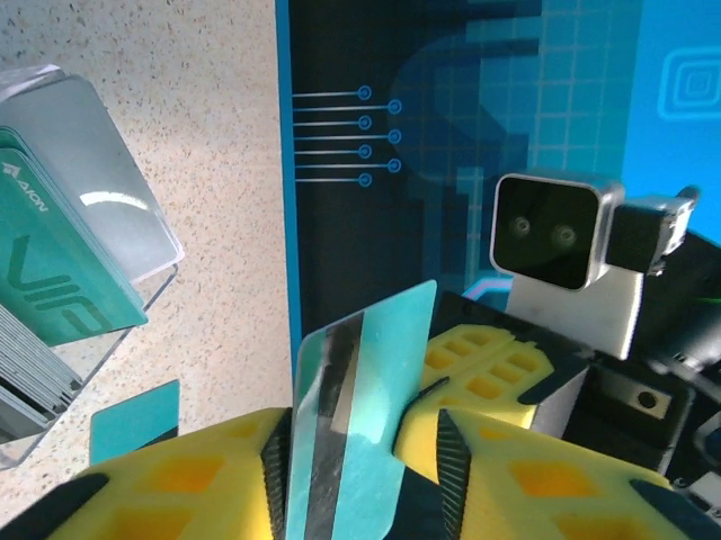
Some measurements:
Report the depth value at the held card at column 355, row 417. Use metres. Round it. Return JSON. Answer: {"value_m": 0.10}
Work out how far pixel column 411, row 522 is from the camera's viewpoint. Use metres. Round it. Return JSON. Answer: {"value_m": 0.65}
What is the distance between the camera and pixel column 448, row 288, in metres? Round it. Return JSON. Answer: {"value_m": 0.60}
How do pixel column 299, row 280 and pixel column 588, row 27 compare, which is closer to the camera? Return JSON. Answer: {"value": "pixel column 588, row 27"}
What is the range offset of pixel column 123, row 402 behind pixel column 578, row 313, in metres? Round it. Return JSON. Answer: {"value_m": 0.10}
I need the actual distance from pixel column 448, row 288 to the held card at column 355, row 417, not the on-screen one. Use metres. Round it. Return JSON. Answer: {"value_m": 0.51}
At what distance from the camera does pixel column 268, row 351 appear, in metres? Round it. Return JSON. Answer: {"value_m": 0.51}
